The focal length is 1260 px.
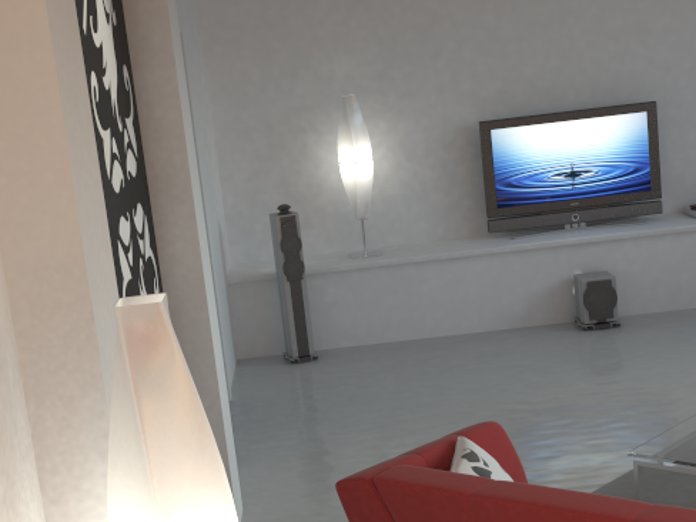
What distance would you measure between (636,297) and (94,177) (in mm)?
7098

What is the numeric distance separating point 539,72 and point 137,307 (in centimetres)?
772

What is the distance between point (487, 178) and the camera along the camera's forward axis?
32.6 feet

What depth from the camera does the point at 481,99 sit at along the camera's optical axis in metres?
10.1

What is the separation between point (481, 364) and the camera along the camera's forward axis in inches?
348

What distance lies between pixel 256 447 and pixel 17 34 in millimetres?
4848

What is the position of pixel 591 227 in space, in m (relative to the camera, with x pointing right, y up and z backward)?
(1.89, 0.26, -10.00)

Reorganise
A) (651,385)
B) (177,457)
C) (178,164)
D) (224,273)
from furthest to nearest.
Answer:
1. (224,273)
2. (651,385)
3. (178,164)
4. (177,457)

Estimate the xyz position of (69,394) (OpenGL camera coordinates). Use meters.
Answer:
(-0.69, -0.33, -3.08)

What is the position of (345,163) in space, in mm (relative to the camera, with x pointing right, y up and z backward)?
(-20, 748, -9776)

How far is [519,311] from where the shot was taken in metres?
9.76

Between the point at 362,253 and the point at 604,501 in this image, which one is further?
the point at 362,253

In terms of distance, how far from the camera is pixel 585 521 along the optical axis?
4.05 m

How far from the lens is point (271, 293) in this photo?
31.7 ft

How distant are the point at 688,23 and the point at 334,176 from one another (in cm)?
298

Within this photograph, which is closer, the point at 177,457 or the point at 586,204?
the point at 177,457

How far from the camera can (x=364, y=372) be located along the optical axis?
29.3 ft

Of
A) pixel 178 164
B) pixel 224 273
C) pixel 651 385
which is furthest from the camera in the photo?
pixel 224 273

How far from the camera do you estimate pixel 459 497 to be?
4.35 m

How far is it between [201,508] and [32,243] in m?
0.76

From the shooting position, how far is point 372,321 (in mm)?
9729

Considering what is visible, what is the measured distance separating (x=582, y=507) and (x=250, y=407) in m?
4.50

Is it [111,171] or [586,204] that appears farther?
[586,204]
